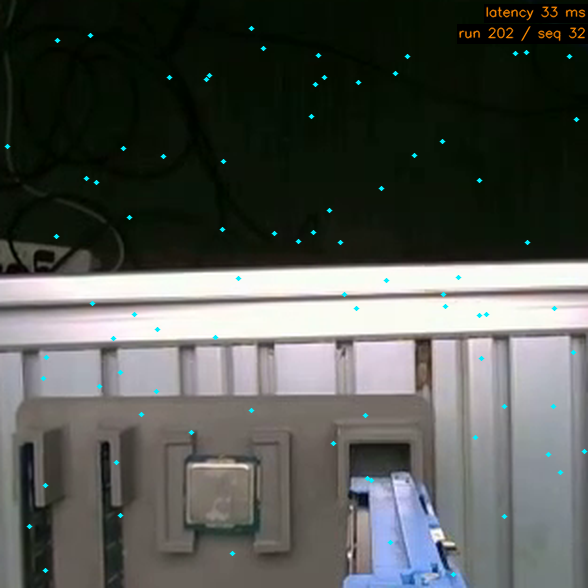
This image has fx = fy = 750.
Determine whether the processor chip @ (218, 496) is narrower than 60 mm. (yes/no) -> yes
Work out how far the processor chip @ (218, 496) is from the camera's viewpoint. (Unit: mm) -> 359
